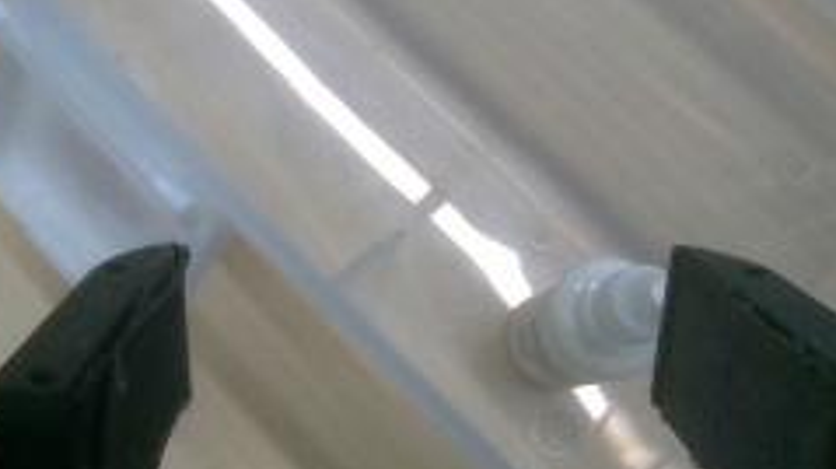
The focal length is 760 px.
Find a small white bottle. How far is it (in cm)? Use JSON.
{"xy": [578, 323], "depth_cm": 20.3}
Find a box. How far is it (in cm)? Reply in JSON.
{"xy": [348, 47], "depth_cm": 25.6}
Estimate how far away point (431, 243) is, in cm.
24.2
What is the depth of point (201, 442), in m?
0.228
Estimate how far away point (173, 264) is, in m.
0.094
